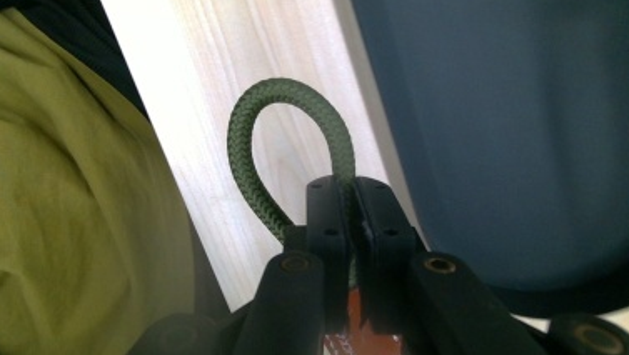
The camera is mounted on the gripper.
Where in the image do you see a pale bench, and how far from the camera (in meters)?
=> [211, 85], 0.215 m
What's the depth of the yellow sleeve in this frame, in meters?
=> 0.262
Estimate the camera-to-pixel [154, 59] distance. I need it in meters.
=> 0.214
